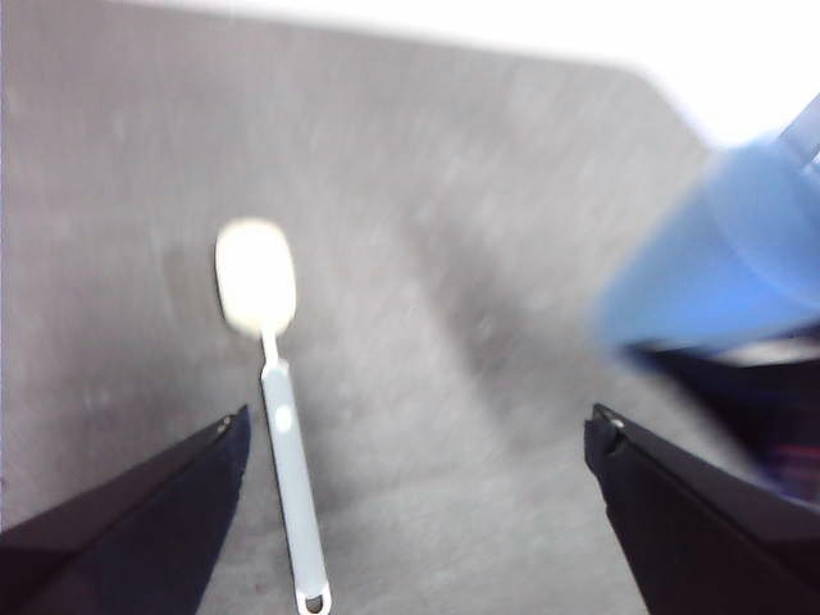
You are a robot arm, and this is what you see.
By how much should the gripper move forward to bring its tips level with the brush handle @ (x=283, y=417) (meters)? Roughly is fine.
About 0.23 meters
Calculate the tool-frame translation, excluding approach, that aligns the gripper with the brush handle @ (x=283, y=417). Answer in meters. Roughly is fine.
0.09 meters to the left, then 0.14 meters down
